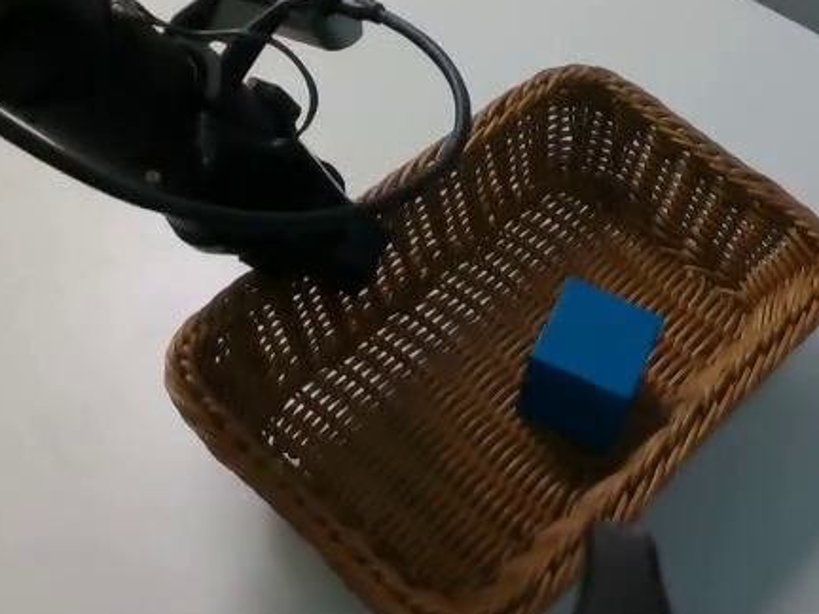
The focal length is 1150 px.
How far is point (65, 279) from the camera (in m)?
0.650
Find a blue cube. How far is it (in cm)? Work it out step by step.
Pixel: (592, 357)
Endpoints: (557, 433), (617, 297)
Size in the image = √((617 - 557)² + (433 - 297)²) = 149 px
Physical size ≈ 7.3 cm
Distance = focal length · physical size / size in the image = 1150 · 7.3 / 149 = 56.3 cm
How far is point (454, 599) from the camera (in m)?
0.446
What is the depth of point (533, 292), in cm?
63.4
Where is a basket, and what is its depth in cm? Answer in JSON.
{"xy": [730, 207], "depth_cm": 61.3}
